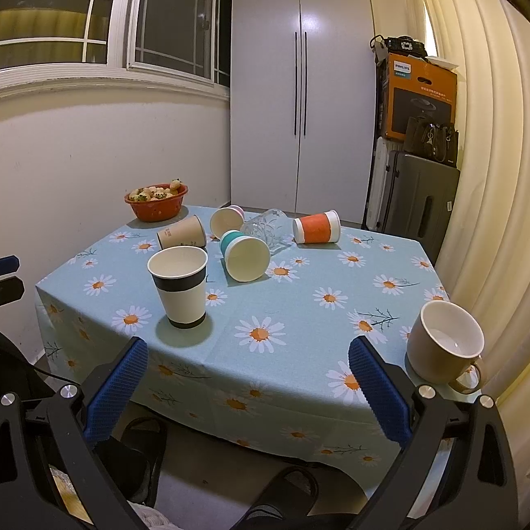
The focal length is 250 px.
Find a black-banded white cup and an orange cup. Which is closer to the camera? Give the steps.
Black-banded white cup: pixel (184, 263), depth ~ 31.0 cm
Orange cup: pixel (321, 227), depth ~ 50.0 cm
Depths: 31.0 < 50.0
Answer: black-banded white cup
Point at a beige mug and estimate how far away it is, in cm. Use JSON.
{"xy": [445, 339], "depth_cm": 25.7}
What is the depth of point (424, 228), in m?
1.035
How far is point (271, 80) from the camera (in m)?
1.331
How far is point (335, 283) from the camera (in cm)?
41.0
